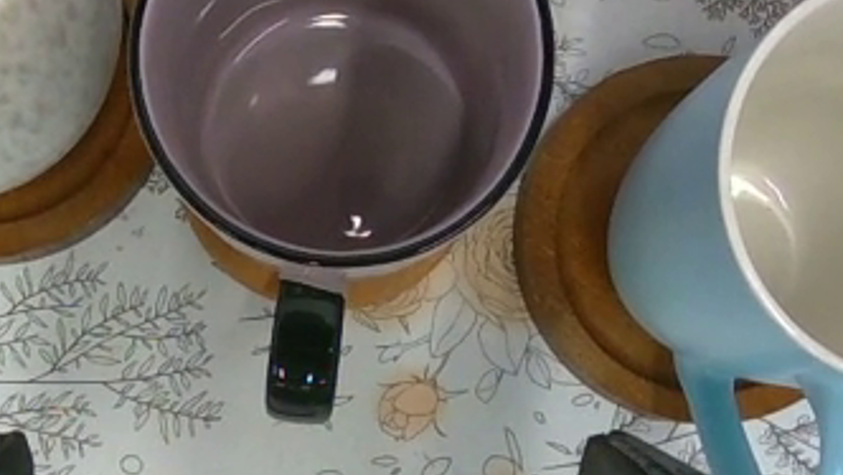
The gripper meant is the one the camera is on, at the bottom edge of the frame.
- the purple cup at pixel (341, 57) less than 80 millimeters from the end effector fingertips
Write 1 for yes and 0 for no.
- 0
